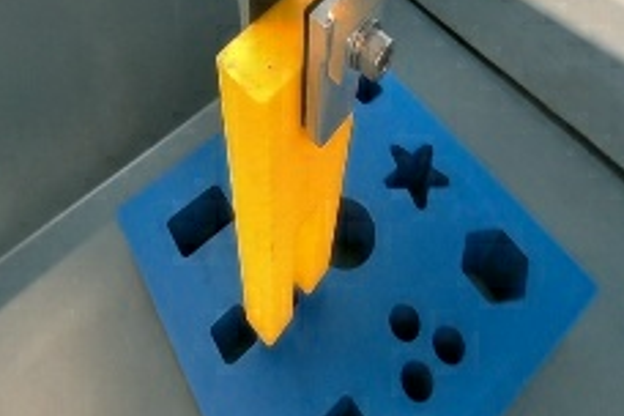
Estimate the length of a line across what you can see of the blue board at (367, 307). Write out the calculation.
Actual span ~ 23.6 cm
Endpoints: (192, 386), (542, 230)
Span in pixels = sqrt((542 - 192)**2 + (386 - 230)**2) = 383 px
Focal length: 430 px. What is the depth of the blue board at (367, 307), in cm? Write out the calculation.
Depth = focal length * actual span / span in pixels = 430 * 23.6 / 383 = 26.5 cm
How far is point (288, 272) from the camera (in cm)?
21.0
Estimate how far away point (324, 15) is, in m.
0.115
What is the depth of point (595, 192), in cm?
34.7
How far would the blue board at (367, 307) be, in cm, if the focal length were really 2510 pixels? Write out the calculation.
Depth = focal length * actual span / span in pixels = 2510 * 23.6 / 383 = 154.7 cm
